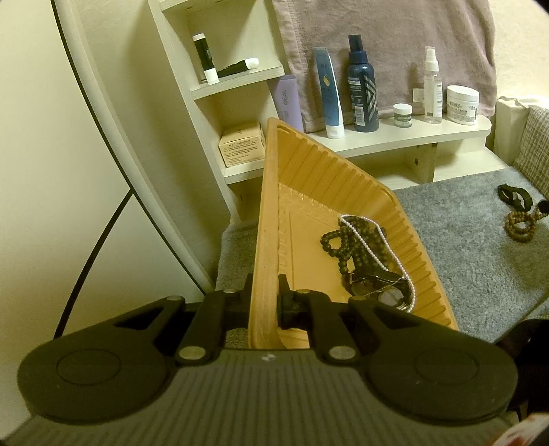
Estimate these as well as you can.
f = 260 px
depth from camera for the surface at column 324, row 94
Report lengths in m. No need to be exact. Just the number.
0.33
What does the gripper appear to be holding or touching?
The gripper appears to be gripping the near edge of the orange ribbed tray.
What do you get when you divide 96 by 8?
Twelve
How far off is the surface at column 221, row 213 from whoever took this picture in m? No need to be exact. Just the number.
0.53
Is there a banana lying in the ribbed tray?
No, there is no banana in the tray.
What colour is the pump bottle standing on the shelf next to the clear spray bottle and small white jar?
The pump bottle is dark blue.
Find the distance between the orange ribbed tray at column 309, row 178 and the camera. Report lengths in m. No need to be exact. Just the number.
0.30
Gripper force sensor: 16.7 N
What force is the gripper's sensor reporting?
The gripper's sensor is reporting a force of 16.7 N.
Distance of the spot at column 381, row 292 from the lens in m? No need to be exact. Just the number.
0.22
